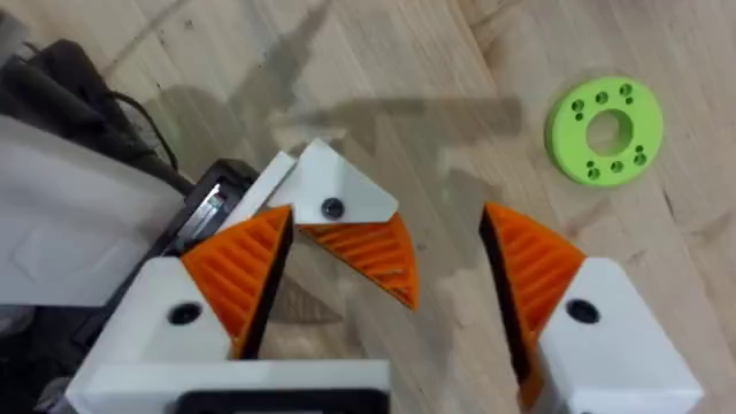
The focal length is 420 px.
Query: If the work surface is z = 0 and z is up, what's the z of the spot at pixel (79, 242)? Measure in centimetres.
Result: 21.9 cm
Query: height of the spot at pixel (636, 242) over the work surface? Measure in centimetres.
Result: 0.0 cm
